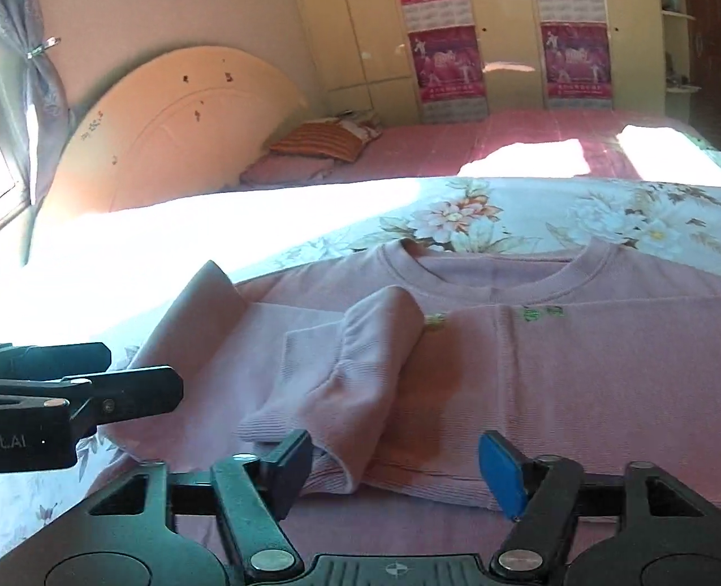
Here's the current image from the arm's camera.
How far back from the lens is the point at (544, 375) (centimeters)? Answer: Approx. 23.1cm.
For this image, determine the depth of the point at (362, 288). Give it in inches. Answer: Approx. 14.0in.
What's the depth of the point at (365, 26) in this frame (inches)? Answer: Approx. 83.3in.
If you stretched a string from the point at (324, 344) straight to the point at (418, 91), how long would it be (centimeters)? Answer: Approx. 236.1cm.
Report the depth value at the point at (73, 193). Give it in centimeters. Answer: Approx. 98.1cm.
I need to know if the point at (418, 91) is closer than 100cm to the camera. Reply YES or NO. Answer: NO.
